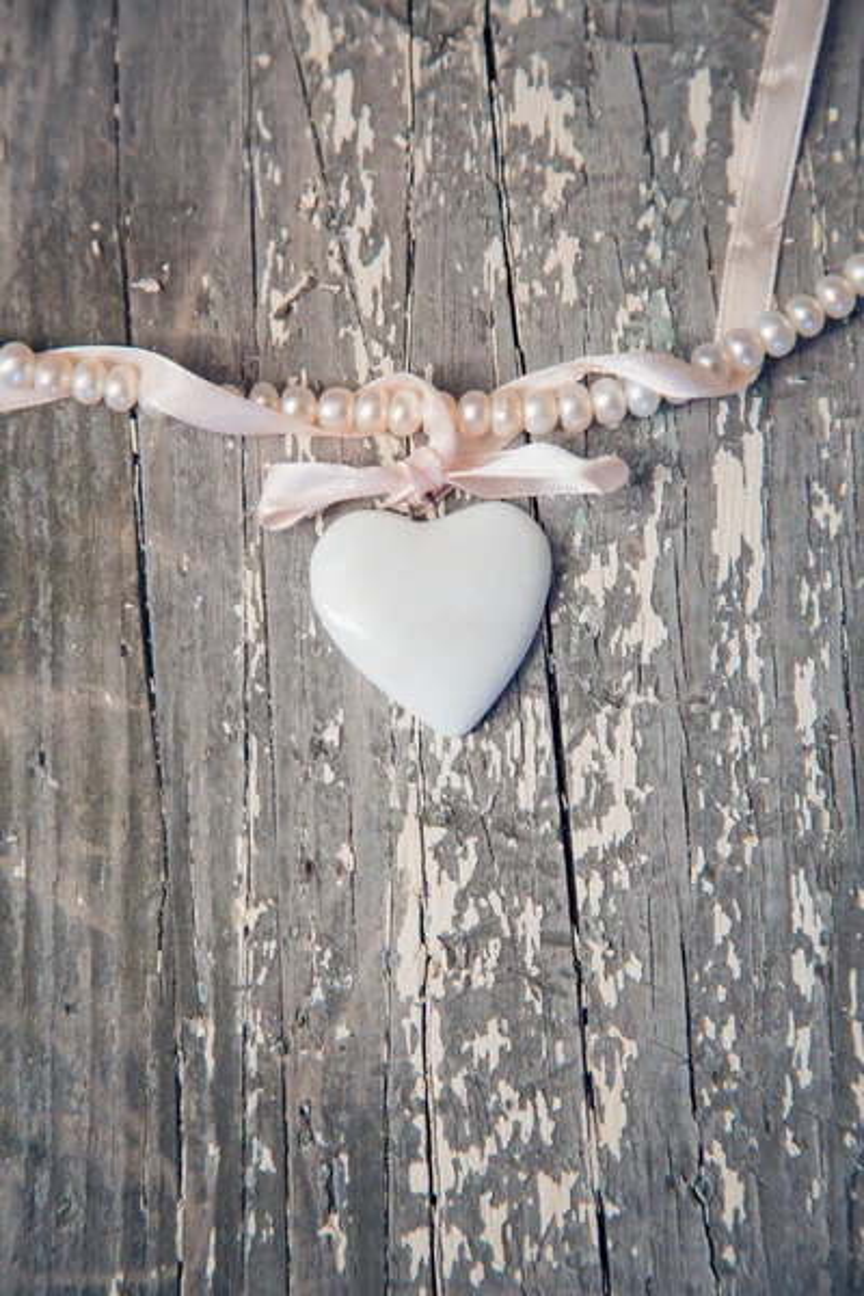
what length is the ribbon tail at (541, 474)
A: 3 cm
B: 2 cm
A: 3 cm
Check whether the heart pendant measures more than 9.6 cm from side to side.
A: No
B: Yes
A: No
